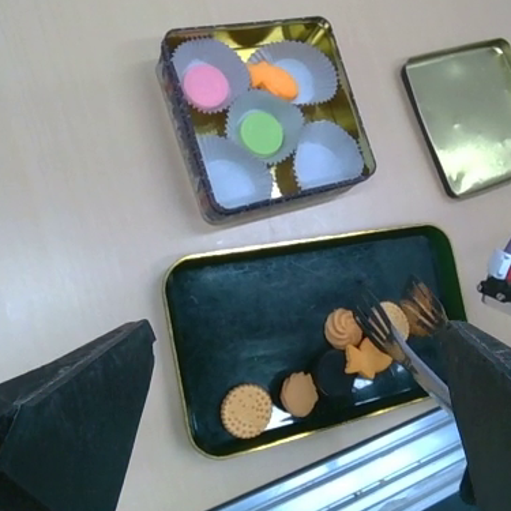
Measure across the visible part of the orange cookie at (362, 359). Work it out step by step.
Physical size ≈ 4.2 cm
Opposite edges: (347, 347), (379, 373)
Apparent size = √((379 - 347)² + (373 - 347)²) = 41 px
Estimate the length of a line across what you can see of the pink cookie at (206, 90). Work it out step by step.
Physical size ≈ 4.5 cm
Opposite edges: (206, 64), (206, 109)
Apparent size = 109 - 64 = 45 px
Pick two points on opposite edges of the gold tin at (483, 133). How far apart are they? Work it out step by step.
Physical size ≈ 17.6 cm
Opposite edges: (451, 49), (503, 182)
Apparent size = √((503 - 451)² + (182 - 49)²) = 143 px
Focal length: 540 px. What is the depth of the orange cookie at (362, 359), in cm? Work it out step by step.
Distance from the camera = focal length · physical size / apparent size = 540 · 4.2 / 41 = 55.3 cm
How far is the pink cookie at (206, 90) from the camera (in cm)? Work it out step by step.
Distance from the camera = focal length · physical size / apparent size = 540 · 4.5 / 45 = 54.0 cm
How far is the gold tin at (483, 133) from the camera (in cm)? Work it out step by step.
Distance from the camera = focal length · physical size / apparent size = 540 · 17.6 / 143 = 66.5 cm
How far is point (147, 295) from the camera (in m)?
0.478
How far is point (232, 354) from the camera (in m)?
0.498
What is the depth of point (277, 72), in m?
0.531
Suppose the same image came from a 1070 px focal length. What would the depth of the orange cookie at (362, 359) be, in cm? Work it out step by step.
Distance from the camera = focal length · physical size / apparent size = 1070 · 4.2 / 41 = 109.6 cm
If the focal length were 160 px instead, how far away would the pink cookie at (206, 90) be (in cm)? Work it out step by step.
Distance from the camera = focal length · physical size / apparent size = 160 · 4.5 / 45 = 16.0 cm
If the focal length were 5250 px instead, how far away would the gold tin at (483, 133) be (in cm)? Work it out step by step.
Distance from the camera = focal length · physical size / apparent size = 5250 · 17.6 / 143 = 646.2 cm
